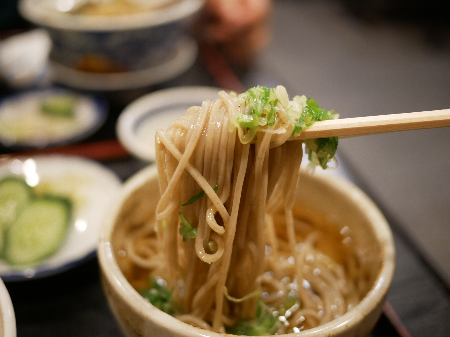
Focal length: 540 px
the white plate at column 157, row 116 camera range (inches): 15.5
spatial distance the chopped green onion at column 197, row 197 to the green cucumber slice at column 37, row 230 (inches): 5.0
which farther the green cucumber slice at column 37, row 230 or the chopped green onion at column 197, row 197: green cucumber slice
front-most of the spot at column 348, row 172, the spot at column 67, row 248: spot at column 67, row 248
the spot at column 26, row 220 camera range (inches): 12.8
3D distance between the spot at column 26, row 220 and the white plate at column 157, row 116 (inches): 4.7
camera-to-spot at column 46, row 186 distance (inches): 13.9
